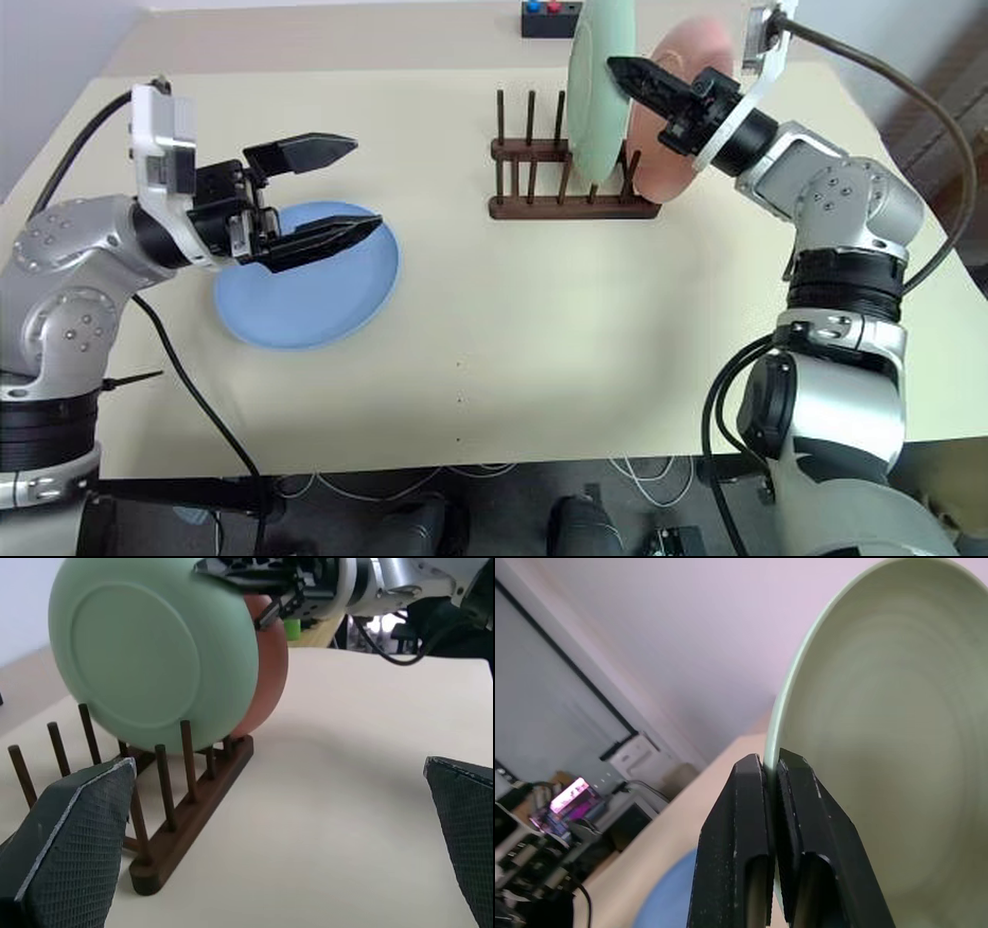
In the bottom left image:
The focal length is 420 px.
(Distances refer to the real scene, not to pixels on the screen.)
> Distance from the spot at (239, 708) to the spot at (103, 773)? Answer in a sentence.
I'd say 23.3 centimetres.
> Does the spot at (103, 773) lie farther from the camera than the spot at (332, 831)? Return a boolean.
false
> Quick sanity check: the spot at (101, 779) more than 5 centimetres out from the camera? Return a boolean.
true
> Camera distance of the spot at (239, 708)? Answer in a sentence.
It's about 31.5 centimetres away.
> Can you tell how far the spot at (372, 808) is from the camera? Answer in a sentence.
It's roughly 34.3 centimetres from the lens.
> is the spot at (161, 692) closer than 70 centimetres to the camera
Return a boolean.
true
